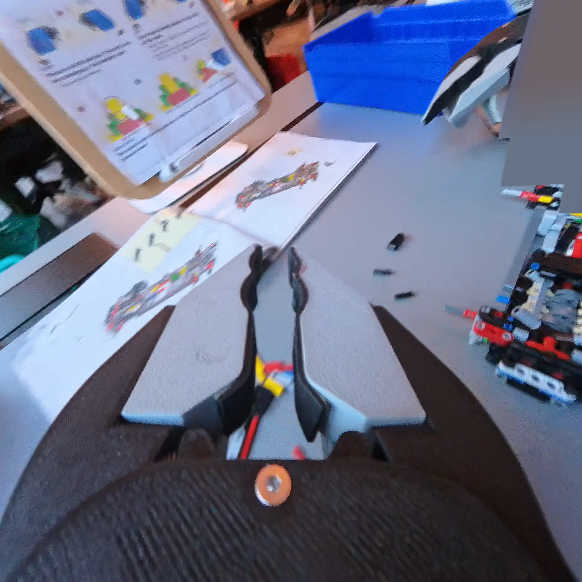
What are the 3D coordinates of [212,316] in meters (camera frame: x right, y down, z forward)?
(-0.024, 0.007, 0.090)

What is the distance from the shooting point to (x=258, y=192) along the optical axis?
43.6 cm

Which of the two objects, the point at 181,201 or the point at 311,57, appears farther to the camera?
the point at 311,57

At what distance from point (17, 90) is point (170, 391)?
0.425 metres

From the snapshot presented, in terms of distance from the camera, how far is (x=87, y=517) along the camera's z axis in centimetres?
4.7

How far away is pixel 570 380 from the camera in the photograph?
19.5 centimetres

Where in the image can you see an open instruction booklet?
(286, 182)

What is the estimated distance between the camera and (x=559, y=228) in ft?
0.916

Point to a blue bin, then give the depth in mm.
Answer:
[402, 55], 443 mm

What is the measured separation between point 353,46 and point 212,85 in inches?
9.66

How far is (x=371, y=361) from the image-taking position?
0.079 metres

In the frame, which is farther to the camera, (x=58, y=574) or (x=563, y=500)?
(x=563, y=500)

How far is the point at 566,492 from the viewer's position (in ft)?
0.610

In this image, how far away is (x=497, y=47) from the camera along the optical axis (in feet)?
1.095

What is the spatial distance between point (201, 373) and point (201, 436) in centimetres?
1.6

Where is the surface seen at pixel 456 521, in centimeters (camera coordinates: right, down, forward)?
(2.5, 3.5, 4.9)

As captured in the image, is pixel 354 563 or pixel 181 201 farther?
pixel 181 201

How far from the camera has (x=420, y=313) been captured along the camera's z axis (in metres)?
0.272

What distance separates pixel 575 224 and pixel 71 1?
1.911 feet

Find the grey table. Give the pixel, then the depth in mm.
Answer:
[422,190], 375 mm
